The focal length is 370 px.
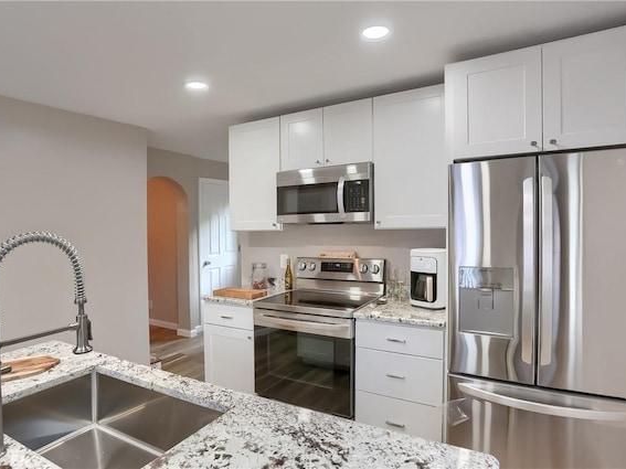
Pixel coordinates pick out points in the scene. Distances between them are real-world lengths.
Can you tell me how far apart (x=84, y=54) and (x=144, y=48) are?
361 mm

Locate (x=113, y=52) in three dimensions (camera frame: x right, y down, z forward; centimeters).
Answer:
(-106, -96, 192)

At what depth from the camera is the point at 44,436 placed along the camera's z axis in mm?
1223

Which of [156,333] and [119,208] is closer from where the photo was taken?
[119,208]

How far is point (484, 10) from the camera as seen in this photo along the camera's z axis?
1610mm

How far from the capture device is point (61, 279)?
2.83 m

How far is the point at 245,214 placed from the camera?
3.10 meters

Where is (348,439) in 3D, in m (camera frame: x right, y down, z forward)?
(0.09, 0.51, 0.91)

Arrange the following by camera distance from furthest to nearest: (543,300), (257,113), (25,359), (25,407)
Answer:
1. (257,113)
2. (543,300)
3. (25,359)
4. (25,407)

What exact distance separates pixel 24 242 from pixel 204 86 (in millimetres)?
1791

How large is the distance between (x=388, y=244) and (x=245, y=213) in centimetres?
121

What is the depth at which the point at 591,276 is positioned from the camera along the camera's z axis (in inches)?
64.2

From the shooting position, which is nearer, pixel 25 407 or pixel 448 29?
pixel 25 407

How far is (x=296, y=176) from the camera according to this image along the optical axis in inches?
110

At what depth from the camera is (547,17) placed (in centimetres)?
167

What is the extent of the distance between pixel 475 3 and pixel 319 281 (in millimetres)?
2113

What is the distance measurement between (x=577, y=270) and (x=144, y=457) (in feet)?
6.15

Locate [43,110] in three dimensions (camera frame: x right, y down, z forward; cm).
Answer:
(-202, -93, 271)

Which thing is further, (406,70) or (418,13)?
(406,70)

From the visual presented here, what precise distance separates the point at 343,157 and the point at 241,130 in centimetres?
99

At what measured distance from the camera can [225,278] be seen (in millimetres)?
5424

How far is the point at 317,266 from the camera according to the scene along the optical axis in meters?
3.05

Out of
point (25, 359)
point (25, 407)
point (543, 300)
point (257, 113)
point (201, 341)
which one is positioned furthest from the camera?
point (201, 341)
